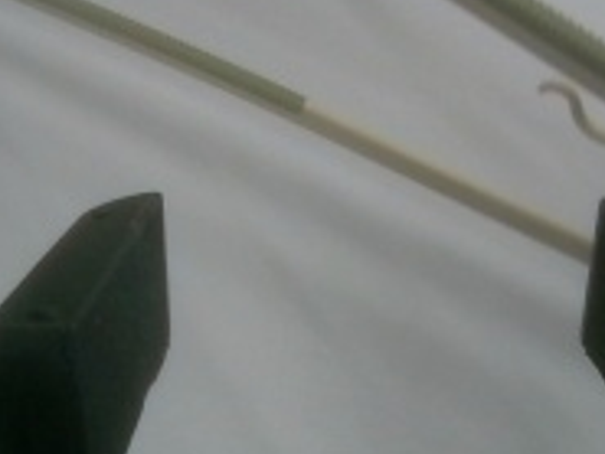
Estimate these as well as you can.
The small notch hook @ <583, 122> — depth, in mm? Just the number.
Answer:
256
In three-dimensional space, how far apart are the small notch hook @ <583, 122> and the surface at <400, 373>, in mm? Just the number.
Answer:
117
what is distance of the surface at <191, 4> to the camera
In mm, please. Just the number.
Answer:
275
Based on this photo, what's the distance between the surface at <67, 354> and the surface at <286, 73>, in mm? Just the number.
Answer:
207
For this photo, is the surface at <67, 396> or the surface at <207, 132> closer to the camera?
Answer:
surface at <67, 396>
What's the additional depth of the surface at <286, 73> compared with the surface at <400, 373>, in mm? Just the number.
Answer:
45
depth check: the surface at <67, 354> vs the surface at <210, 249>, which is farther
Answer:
surface at <210, 249>
